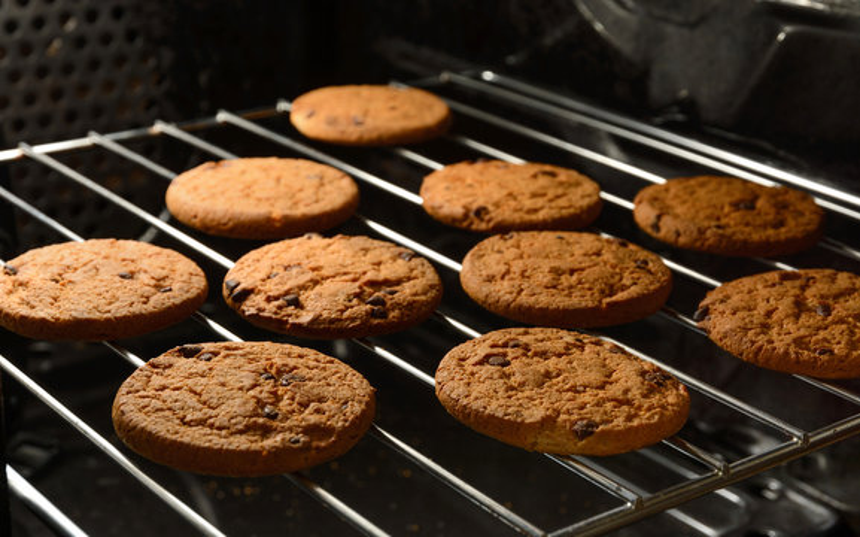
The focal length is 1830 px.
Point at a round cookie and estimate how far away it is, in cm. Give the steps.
Position in the image: (243, 407)
Opposite edges: (112, 413), (374, 404)
Apparent size = √((374 - 112)² + (413 - 404)²) = 262 px
True size ≈ 7.0 cm
Depth = focal length · true size / apparent size = 1830 · 7.0 / 262 = 48.9 cm
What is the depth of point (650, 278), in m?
0.566
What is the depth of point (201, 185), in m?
0.633
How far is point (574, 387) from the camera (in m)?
0.501
